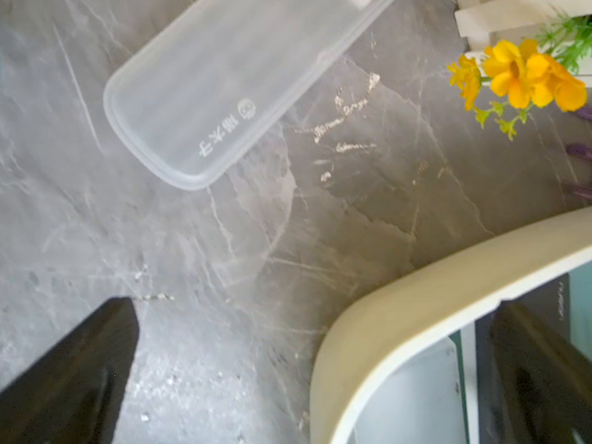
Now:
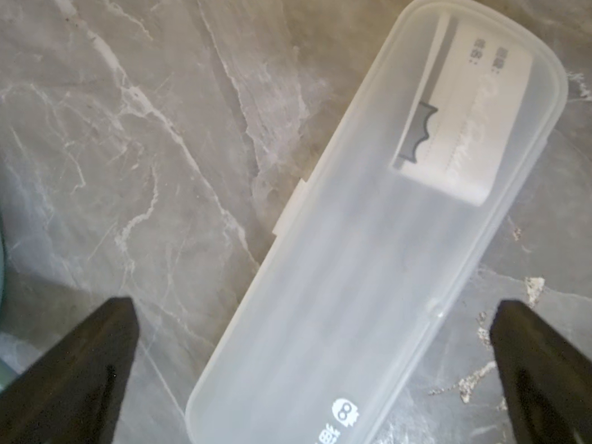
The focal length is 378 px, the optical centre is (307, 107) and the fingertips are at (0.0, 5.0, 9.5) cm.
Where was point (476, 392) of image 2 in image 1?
[324, 137]
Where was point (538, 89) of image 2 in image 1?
out of view
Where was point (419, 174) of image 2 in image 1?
out of view
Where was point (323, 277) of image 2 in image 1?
[244, 27]
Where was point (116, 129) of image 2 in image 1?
out of view
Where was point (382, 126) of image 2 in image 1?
out of view
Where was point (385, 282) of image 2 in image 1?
[287, 44]
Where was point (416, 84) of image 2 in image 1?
out of view
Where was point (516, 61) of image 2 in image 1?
out of view
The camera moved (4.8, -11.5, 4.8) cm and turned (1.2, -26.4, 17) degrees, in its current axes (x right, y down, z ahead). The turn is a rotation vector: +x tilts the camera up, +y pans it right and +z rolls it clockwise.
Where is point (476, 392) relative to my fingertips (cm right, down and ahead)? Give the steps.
Same point in image 1: (324, 137)
Lens distortion: small
Corrected for the turn = (324, 137) rotated by (-1.2, 26.4, -17) degrees = (525, 114)
Disparity in y = 114 - 392 = -278 px
Pixels from centre = 114 - 107 = 7 px
Depth = (focal length * move down - pixels from centre * move ahead) / disparity = (378 * (-11.5) - 7 * 4.8) / (-278) = (-4347 - 33.6) / (-278) = -4380.6 / (-278) = 15.8 cm
Right of the camera ~ 7.1 cm
Down from the camera ~ 11.2 cm
Offset = (right, down, depth) - fingertips = (7.1, 11.2, 15.8) - (0.0, 5.0, 9.5) = (7.1, 6.2, 6.3) cm
Between the fingers? no
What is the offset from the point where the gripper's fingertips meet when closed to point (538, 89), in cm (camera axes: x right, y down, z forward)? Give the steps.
Same point in image 1: out of view, so can't triangulate
Depth by eye ~ 15.0 cm
Right of the camera = (x - centre x) * depth / focal length = (538 - 307) * 15.0 / 378 = 9.2 cm
Down from the camera = (y - centre y) * depth / focal length = (89 - 107) * 15.0 / 378 = -0.7 cm
Offset = (right, down, depth) - fingertips = (9.2, -0.7, 15.0) - (0.0, 5.0, 9.5) = (9.2, -5.7, 5.5) cm
Between the fingers? no
